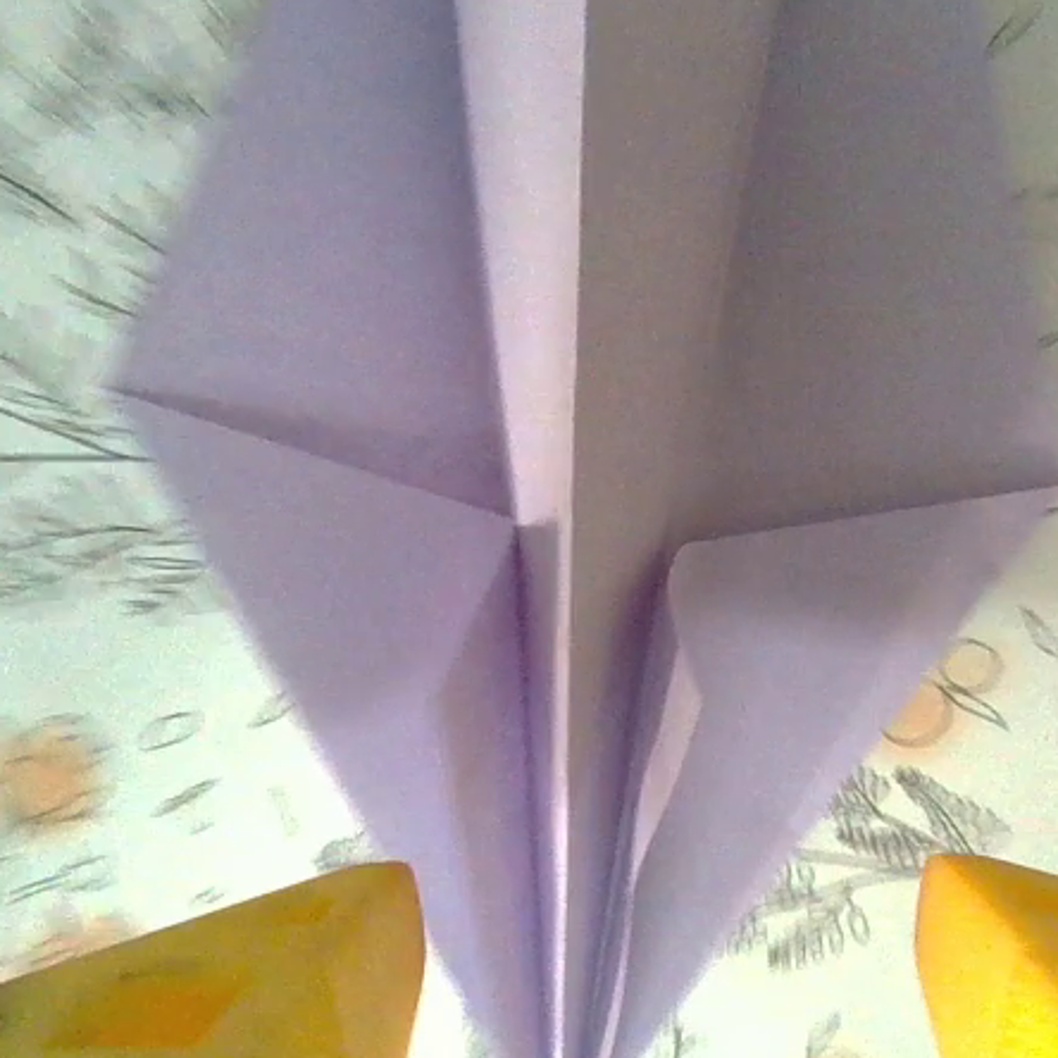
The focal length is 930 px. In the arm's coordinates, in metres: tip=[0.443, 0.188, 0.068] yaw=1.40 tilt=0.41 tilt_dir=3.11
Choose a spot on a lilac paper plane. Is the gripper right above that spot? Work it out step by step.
Lilac paper plane: at (587, 394)
Going straight down, the gripper lands at: (685, 793)
Error right in the picture ≈ -0.010 m
Error up in the picture ≈ 0.054 m
Picture right, in the arm's axes = (cos(yaw), sin(yaw)) = (cos(1.40), sin(1.40)) = (0.170, 0.985)
Picture up, in the arm's axes = (-sin(yaw), cos(yaw)) = (-0.985, 0.170)
Move = error right × picture right + error up × picture up = -0.010 × (0.170, 0.985) + 0.054 × (-0.985, 0.170) = (-0.055, -0.001) m
New position = tip + move = (0.443, 0.188) + (-0.055, -0.001) = (0.388, 0.187) m
Length of the move = √((-0.055)² + (-0.001)²) = 0.055 m
Lined up (within 0.02 m)? 0.055 ≥ 0.02, so no
